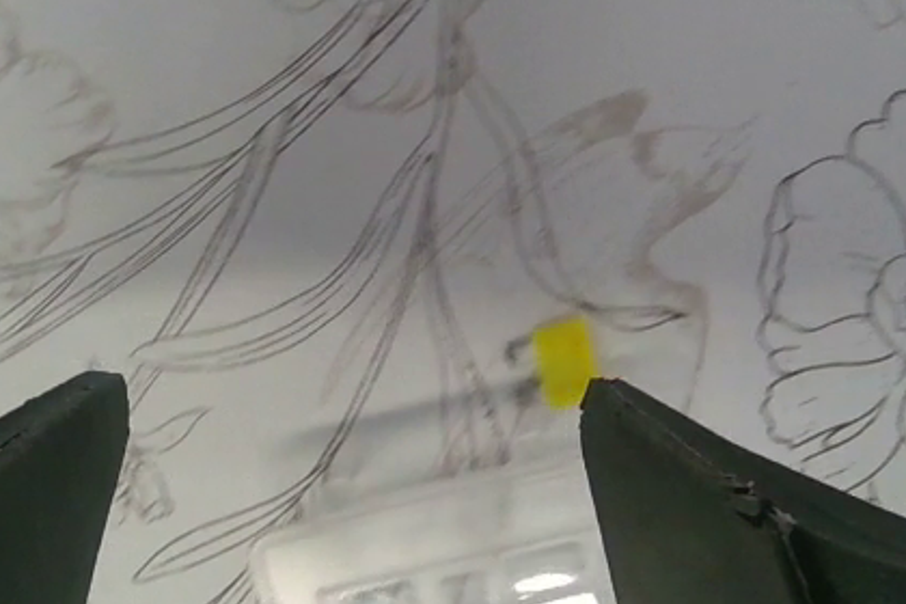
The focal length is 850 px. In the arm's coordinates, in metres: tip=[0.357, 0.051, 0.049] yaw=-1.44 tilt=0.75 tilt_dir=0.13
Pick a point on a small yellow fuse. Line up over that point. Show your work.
Small yellow fuse: at (564, 348)
Spot straight below the gripper: (341, 352)
Error right in the picture ~ 0.049 m
Error up in the picture ~ 0.001 m
Picture right, in the arm's axes = (cos(yaw), sin(yaw)) = (cos(-1.44), sin(-1.44)) = (0.130, -0.991)
Picture up, in the arm's axes = (-sin(yaw), cos(yaw)) = (0.991, 0.130)
Move = error right * picture right + error up * picture up = 0.049 * (0.130, -0.991) + 0.001 * (0.991, 0.130) = (0.007, -0.048) m
Target = tip + move = (0.357, 0.051) + (0.007, -0.048) = (0.364, 0.003) m
Length of the move = sqrt(0.007**2 + (-0.048)**2) = 0.049 m
Lined up before the move (within 0.02 m)? 0.049 >= 0.02, so no
